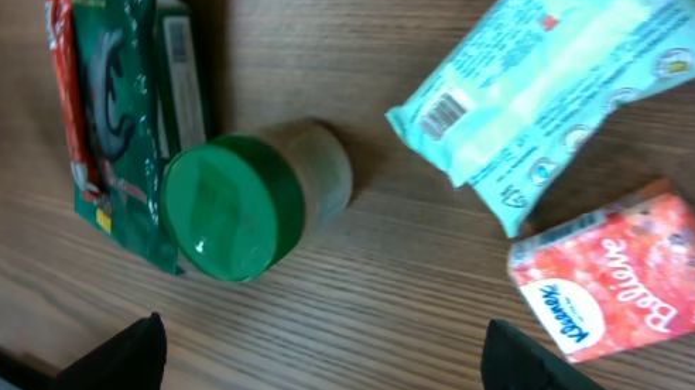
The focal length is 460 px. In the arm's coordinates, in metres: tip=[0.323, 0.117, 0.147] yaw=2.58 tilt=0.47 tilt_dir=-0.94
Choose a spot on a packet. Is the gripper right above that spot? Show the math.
Packet: pixel (608, 26)
Going straight down, the gripper lands at: (450, 179)
Error right in the image ≈ 0.052 m
Error up in the image ≈ 0.067 m
Image right, in the arm's axes = (cos(yaw), sin(yaw)) = (cos(2.58), sin(2.58)) = (-0.846, 0.533)
Image up, in the arm's axes = (-sin(yaw), cos(yaw)) = (-0.533, -0.846)
Move = error right × image right + error up × image up = 0.052 × (-0.846, 0.533) + 0.067 × (-0.533, -0.846) = (-0.080, -0.029) m
Target = tip + move = (0.323, 0.117) + (-0.080, -0.029) = (0.243, 0.088) m
Length of the move = √((-0.080)² + (-0.029)²) = 0.085 m
Lined up (within 0.02 m)? 0.085 ≥ 0.02, so no
